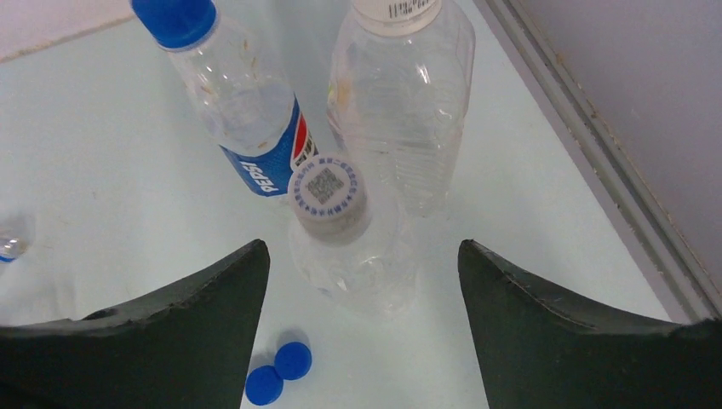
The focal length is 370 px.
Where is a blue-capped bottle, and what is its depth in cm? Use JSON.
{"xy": [229, 66], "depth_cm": 17.7}
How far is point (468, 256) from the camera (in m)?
0.135
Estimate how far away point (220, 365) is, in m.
0.103
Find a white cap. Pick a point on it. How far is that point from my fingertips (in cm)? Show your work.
Where the fingertips would meet: at (362, 249), depth ~ 14.9 cm
White cap: at (392, 17), depth ~ 14.6 cm
Forward = object depth - fingertip depth = 14.6 - 14.9 = -0.3 cm
Right of the fingertips ~ 1.2 cm
Down from the fingertips ~ -9.3 cm
Distance = sqrt(forward**2 + right**2 + down**2) = sqrt((-0.3)**2 + 1.2**2 + (-9.3)**2) = 9.4 cm
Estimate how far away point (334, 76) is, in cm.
19.2
